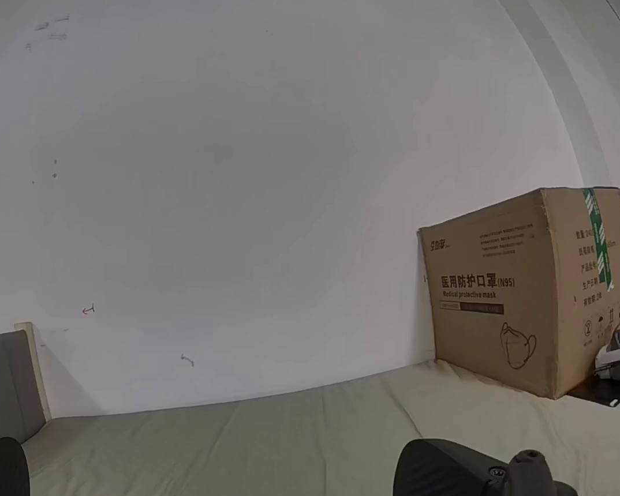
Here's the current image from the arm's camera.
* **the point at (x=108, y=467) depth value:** 21in
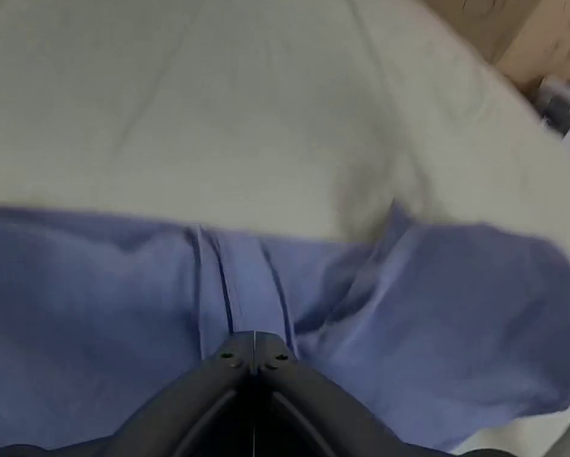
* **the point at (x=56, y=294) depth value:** 5in
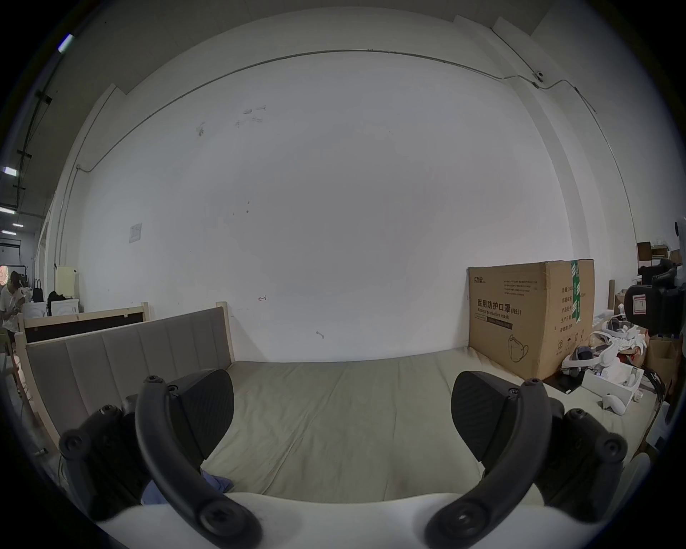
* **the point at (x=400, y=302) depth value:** 44in
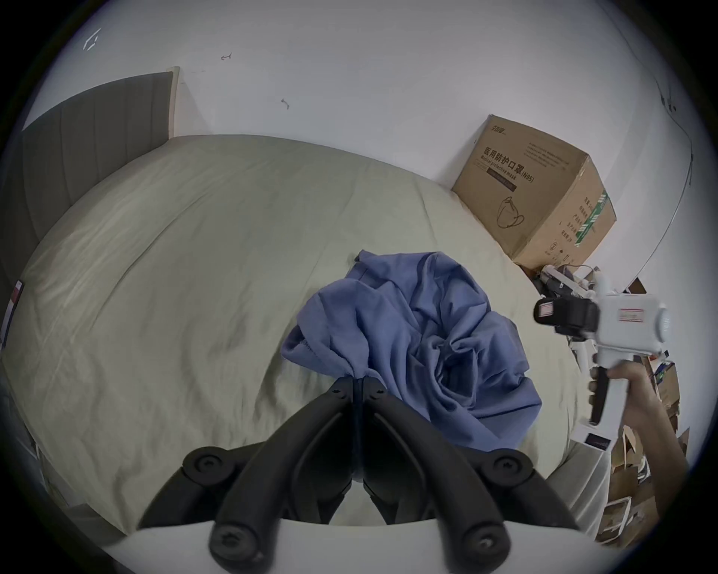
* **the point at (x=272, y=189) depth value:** 16in
